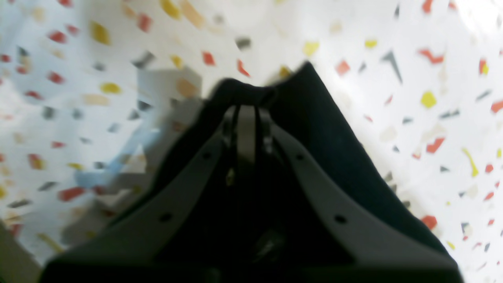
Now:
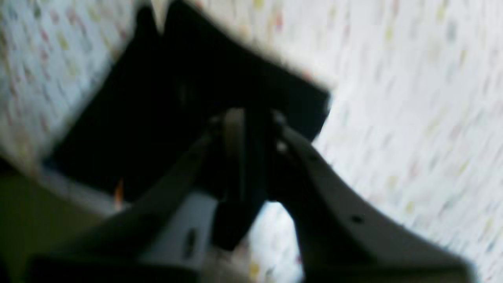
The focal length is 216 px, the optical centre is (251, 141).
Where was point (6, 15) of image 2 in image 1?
out of view
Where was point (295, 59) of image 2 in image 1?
[414, 202]
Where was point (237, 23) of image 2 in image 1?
[367, 133]
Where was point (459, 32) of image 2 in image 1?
out of view
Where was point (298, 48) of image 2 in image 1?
[424, 190]
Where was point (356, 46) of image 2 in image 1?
[485, 213]
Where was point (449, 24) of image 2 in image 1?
out of view
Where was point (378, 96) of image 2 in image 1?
[477, 271]
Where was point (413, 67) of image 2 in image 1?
out of view
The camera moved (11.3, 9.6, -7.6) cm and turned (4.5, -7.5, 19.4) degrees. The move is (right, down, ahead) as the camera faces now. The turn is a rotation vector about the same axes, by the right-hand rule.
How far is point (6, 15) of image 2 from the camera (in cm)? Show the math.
Same point in image 1: out of view, so can't triangulate
Estimated depth ≈ 23.2 cm
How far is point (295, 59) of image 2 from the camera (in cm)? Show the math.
Same point in image 1: (414, 202)
Lens distortion: small
Corrected for the turn = (414, 202) rotated by (-4.5, 7.5, -19.4) degrees = (483, 158)
Disparity in x = 483 − 295 = 188 px
Pixels from centre = 483 − 251 = 232 px
Depth = (focal length × move right − pixels from centre × move ahead) ÷ disparity = (216 × 11.3 − 232 × (-7.6)) ÷ 188 = (2440.8 − (-1763.2)) ÷ 188 = 4204 ÷ 188 = 22.4 cm
